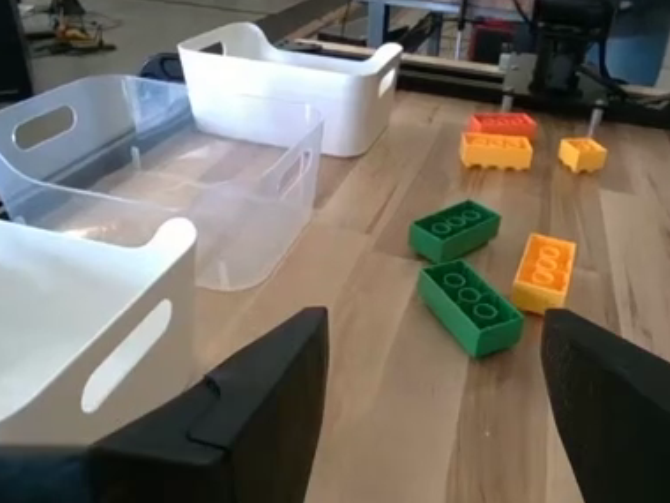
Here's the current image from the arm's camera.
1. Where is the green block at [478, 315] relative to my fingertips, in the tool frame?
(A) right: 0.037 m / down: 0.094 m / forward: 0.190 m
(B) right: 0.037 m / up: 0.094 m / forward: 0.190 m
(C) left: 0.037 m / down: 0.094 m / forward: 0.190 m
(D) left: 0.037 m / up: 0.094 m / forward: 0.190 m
(A)
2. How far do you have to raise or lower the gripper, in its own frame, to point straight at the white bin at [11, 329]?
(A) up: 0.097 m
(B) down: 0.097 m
(B)
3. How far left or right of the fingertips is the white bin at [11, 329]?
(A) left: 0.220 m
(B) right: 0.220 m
(A)
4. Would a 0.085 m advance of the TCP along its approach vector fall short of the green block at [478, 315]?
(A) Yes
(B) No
(A)
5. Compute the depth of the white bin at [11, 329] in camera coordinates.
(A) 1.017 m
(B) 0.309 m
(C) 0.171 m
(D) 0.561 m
(B)
